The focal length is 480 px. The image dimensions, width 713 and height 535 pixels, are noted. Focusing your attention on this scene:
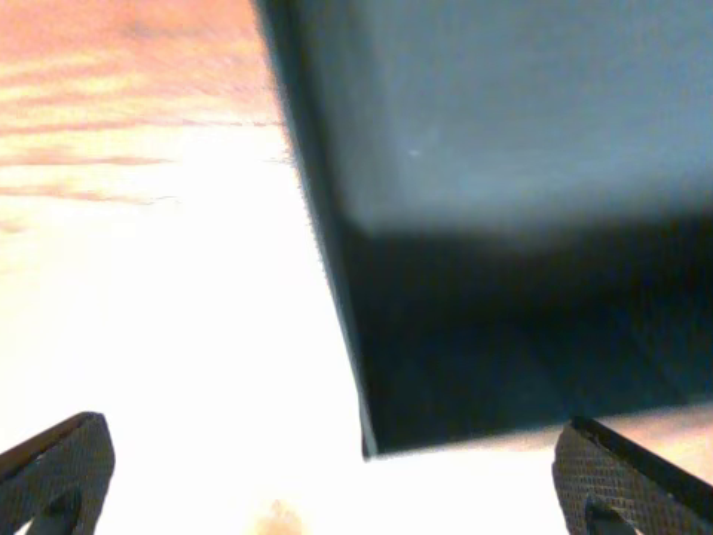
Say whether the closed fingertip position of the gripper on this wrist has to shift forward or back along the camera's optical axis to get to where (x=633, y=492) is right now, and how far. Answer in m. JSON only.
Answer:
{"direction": "back", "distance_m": 0.022}

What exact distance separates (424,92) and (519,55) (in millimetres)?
39

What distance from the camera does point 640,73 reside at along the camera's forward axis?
0.654 feet

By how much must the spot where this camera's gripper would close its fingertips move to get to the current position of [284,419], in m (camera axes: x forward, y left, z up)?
(0.190, 0.037, -0.057)

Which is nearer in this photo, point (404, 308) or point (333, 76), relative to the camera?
point (333, 76)

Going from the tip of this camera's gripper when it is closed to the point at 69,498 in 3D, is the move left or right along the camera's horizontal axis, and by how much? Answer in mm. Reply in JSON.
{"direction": "left", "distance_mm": 43}

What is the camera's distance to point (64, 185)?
0.21 m

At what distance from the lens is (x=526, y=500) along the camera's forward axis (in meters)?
0.33

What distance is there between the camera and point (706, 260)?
0.24m

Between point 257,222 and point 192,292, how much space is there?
0.05 m

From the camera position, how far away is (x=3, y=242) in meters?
0.23

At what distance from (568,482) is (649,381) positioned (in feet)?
0.41

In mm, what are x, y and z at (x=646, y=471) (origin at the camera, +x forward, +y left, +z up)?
(72, -42, -30)

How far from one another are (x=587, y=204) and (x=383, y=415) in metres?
0.13

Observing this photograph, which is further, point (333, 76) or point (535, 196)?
point (535, 196)

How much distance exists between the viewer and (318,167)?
0.658 feet

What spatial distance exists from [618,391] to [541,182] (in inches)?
3.65

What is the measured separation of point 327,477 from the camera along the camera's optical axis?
31.0 centimetres

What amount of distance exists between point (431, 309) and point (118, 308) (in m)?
0.16

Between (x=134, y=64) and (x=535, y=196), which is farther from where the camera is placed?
(x=535, y=196)

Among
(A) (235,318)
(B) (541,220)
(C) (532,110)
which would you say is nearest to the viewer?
(C) (532,110)

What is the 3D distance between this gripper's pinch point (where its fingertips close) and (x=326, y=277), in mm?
72

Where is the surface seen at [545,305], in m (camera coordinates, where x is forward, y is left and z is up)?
(0.250, -0.096, -0.019)

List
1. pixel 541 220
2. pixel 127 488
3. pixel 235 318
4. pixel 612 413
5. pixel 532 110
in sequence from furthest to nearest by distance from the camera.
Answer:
1. pixel 127 488
2. pixel 235 318
3. pixel 541 220
4. pixel 532 110
5. pixel 612 413

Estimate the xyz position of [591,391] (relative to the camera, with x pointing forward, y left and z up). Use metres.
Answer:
(0.194, -0.092, -0.049)

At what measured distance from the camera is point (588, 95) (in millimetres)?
203

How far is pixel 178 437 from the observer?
0.949ft
